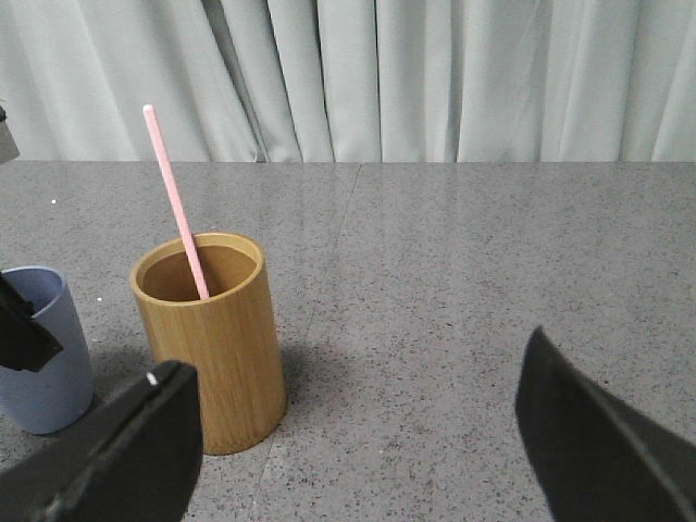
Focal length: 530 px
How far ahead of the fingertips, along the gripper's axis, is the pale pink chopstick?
~25.6 cm.
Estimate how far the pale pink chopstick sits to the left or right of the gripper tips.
Left by 13.1 cm.
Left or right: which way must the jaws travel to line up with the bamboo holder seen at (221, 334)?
Left.
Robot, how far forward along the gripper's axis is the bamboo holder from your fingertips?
~18.0 cm.
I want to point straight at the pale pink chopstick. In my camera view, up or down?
Up.
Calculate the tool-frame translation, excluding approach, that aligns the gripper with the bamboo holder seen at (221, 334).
Left by 7.7 cm, down by 8.8 cm.
